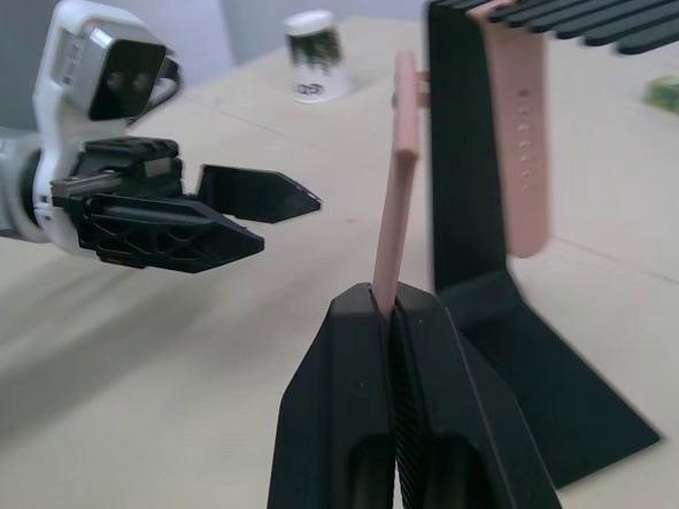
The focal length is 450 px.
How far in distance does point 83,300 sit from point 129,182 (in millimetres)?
180

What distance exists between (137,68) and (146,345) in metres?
0.17

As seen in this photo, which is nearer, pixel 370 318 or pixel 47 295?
pixel 370 318

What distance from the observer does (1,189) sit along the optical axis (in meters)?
0.22

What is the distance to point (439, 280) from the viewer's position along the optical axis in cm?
24.9

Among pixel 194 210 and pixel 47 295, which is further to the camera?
pixel 47 295

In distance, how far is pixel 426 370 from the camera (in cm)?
6.6

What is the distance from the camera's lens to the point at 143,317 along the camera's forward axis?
1.027 feet

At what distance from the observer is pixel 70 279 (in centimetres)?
36.1

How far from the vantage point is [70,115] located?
205mm

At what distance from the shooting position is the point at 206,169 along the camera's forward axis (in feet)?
0.81

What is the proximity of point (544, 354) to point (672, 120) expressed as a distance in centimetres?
30.3

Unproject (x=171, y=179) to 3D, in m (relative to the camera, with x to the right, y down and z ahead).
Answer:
(-0.087, -0.039, 0.230)

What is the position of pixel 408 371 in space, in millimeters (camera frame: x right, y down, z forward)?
(10, 17, 67)

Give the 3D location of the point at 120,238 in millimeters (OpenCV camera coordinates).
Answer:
(-91, -7, 185)

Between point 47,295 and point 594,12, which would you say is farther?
point 47,295

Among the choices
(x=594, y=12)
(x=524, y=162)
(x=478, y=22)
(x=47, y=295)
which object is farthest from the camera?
(x=47, y=295)

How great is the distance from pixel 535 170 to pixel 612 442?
12.4 centimetres

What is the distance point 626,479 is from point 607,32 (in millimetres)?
174

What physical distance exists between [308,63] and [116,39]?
37.8cm

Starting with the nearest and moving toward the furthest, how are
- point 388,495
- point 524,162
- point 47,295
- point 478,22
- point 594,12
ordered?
1. point 388,495
2. point 594,12
3. point 478,22
4. point 524,162
5. point 47,295

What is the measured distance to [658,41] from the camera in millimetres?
111

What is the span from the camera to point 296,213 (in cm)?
24.2
